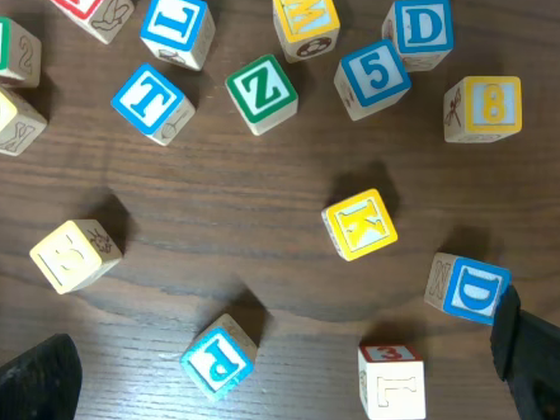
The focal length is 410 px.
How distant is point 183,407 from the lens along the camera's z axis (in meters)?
0.246

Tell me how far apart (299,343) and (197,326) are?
0.202ft

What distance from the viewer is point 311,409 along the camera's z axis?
24.5 centimetres

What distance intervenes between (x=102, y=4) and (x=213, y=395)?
22.1 cm

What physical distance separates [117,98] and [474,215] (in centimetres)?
21.6

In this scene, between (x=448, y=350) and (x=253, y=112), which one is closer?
(x=253, y=112)

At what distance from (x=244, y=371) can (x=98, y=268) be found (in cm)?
9.5

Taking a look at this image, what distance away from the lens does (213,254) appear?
0.248m

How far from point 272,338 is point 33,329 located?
0.476 ft

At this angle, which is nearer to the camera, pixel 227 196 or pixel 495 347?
pixel 495 347

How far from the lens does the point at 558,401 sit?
8.2 centimetres

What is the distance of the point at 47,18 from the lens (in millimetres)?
252

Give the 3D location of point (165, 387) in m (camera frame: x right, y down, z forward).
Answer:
(-0.068, 0.106, 0.246)

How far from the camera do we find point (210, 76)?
25.1cm

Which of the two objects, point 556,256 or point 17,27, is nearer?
point 17,27

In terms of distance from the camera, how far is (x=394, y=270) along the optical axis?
24.8 cm

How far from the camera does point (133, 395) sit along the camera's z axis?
246 millimetres

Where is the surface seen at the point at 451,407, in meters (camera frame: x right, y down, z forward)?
(0.102, 0.118, 0.245)

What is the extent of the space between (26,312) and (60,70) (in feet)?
0.493

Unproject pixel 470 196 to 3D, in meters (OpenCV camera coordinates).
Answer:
(0.115, -0.008, 0.249)

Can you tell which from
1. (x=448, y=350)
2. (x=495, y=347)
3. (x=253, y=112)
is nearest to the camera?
(x=495, y=347)

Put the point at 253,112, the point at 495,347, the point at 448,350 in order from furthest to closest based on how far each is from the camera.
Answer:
the point at 448,350
the point at 253,112
the point at 495,347

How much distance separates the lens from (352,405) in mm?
245
